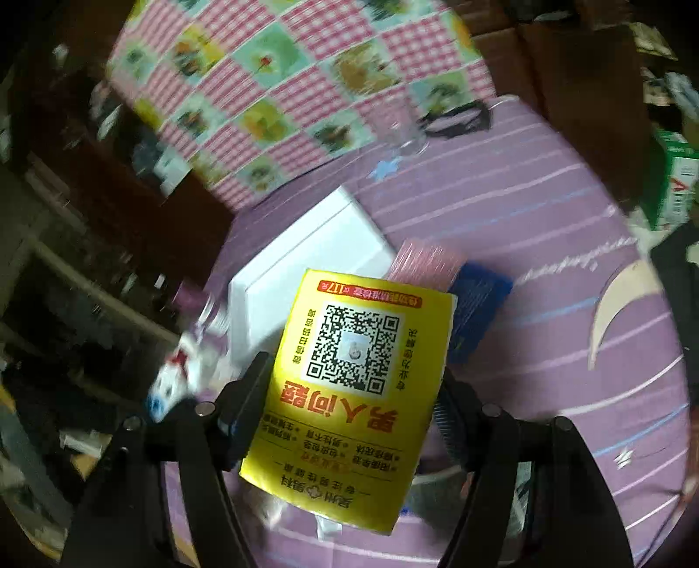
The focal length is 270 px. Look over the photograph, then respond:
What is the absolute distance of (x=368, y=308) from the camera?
0.342ft

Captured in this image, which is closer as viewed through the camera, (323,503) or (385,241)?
(323,503)

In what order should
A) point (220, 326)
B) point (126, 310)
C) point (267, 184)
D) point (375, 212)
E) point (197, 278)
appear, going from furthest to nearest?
point (126, 310) → point (197, 278) → point (267, 184) → point (220, 326) → point (375, 212)

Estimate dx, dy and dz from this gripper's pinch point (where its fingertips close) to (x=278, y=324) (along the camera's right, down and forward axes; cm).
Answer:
(-10.3, 1.8, 26.2)

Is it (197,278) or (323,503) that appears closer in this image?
(323,503)

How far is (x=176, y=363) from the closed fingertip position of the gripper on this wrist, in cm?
14.1

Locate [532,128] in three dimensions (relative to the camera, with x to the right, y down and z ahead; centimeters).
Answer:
(29.6, -25.3, 29.3)

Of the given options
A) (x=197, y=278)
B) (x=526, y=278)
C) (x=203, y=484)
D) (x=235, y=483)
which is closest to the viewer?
(x=203, y=484)

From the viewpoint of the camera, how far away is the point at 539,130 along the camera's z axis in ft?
0.926

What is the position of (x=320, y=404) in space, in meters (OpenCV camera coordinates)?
(-0.010, 0.043, 0.093)

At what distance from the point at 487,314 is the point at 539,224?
0.122 m

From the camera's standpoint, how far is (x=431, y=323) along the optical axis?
3.83 inches

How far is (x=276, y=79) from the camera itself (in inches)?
15.55

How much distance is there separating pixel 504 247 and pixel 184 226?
1.043 meters

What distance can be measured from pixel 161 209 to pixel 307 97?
721 mm

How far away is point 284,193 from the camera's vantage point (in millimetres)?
664

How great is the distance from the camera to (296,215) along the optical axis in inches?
21.73

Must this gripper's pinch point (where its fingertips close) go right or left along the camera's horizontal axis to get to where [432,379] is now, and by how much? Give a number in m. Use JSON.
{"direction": "right", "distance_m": 0.030}

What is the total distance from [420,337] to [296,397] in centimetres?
5.2

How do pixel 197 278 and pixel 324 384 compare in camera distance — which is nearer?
pixel 324 384

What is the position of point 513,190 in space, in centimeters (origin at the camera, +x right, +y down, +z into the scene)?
(20.6, -12.0, 26.9)

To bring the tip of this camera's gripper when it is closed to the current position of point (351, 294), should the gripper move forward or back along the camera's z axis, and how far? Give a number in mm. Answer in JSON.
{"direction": "back", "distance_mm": 21}

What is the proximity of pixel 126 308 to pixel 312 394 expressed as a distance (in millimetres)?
2322

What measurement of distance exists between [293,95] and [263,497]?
2.186 feet

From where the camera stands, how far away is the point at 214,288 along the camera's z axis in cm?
61.7

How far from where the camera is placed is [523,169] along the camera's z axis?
27.4cm

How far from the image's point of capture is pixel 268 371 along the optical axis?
0.103 meters
